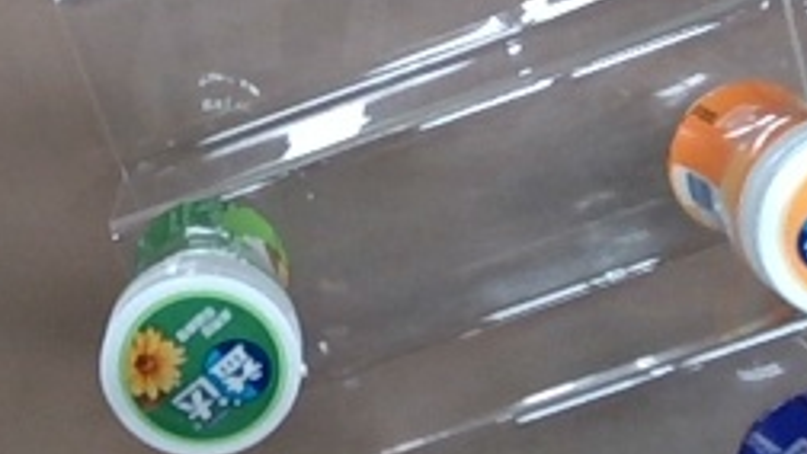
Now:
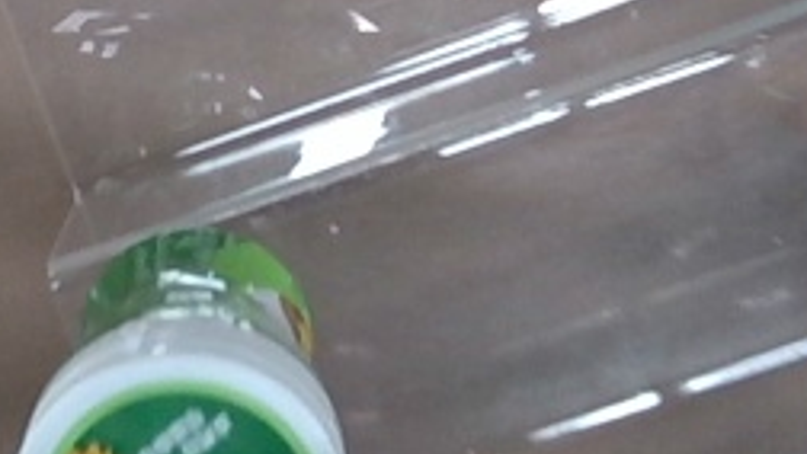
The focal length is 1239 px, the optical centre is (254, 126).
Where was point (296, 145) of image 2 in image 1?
[280, 137]
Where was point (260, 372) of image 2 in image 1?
[250, 286]
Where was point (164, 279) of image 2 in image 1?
[189, 232]
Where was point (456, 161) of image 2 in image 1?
[397, 146]
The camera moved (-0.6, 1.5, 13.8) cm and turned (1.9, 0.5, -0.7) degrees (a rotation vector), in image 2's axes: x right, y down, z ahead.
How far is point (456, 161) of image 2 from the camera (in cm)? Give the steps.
Same point in image 1: (397, 146)
Lens distortion: small
With the camera's turn undone = (397, 146) rotated by (-1.9, -0.5, 0.7) degrees = (386, 189)
Parallax in x = 386 - 456 = -70 px
Pixels from centre = 386 - 254 = 132 px
Depth = (focal length * move right - pixels from centre * move ahead) / parallax = (1239 * (-0.6) - 132 * 13.8) / (-70) = (-743.4 - 1821.6) / (-70) = -2565 / (-70) = 36.6 cm
